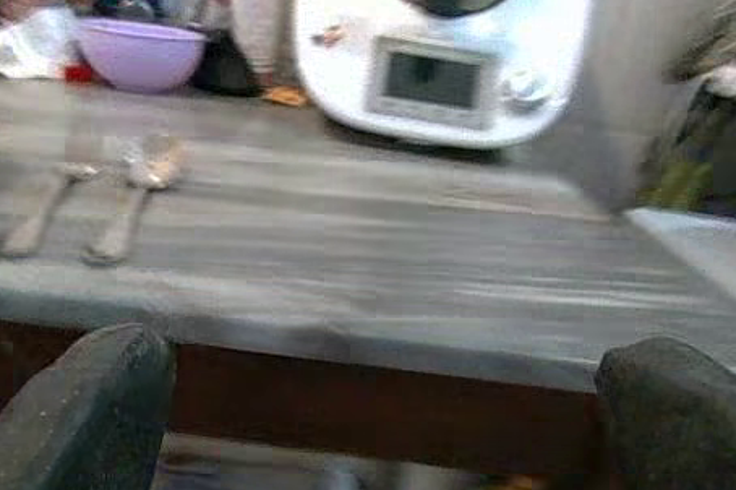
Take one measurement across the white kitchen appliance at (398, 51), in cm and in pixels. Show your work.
True span ≈ 28.0 cm
Edge pixels: (295, 51), (584, 51)
Span in the image = 584 - 295 = 289 px
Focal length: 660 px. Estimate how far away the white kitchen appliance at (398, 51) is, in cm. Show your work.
Depth = focal length × true span / span in the image = 660 × 28.0 / 289 = 63.9 cm
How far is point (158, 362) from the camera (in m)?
0.094
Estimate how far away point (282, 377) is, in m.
0.302
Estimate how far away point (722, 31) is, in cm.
72.5
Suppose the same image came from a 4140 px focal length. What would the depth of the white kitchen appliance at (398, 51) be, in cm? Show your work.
Depth = focal length × true span / span in the image = 4140 × 28.0 / 289 = 401.1 cm
